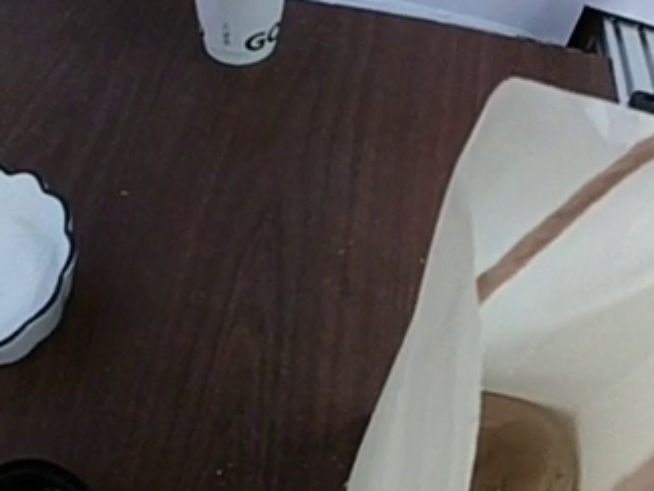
Along the viewing direction, how far away is pixel (228,89) in inches? A rough figure will do. Leave out the unit.
21

Find the depth of pixel (604,51). Answer in inches. A rough figure will do. Leave out the unit.
25

Who's closer to the camera, pixel (411,51) or pixel (258,479)?
pixel (258,479)

